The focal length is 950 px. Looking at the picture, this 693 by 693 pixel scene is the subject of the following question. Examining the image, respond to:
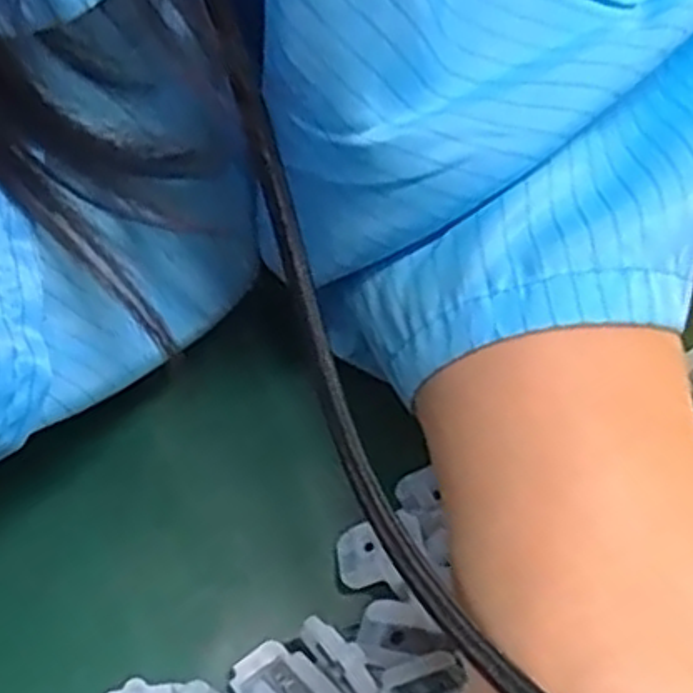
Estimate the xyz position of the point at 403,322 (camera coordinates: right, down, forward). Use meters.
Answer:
(0.012, -0.005, 0.219)

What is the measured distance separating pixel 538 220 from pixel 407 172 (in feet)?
0.100

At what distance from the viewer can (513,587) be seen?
6.68 inches

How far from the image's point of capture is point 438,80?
0.207 metres

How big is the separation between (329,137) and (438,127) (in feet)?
0.073

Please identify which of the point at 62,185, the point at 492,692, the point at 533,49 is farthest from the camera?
the point at 533,49

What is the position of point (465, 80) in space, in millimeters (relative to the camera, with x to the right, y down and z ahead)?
(23, -53, 210)

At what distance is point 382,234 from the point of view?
0.711ft

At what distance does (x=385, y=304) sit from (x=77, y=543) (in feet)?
0.313

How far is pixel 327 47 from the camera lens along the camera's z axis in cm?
19.4

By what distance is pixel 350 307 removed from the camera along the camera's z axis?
234 mm

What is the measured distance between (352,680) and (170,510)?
0.216ft

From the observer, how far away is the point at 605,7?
0.227m

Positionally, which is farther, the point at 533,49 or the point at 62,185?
the point at 533,49

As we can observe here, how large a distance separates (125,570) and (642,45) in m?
0.165

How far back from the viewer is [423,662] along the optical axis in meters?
0.214

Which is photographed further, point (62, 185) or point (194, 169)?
point (194, 169)

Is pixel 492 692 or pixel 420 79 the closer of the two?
pixel 492 692

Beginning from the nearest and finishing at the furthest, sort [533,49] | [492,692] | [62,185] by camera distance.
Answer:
[492,692], [62,185], [533,49]

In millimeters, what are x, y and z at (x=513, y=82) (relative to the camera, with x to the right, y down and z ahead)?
(33, -54, 215)

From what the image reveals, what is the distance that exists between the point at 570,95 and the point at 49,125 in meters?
0.108

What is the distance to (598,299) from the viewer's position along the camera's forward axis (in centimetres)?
20.3

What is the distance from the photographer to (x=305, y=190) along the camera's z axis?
0.704 ft
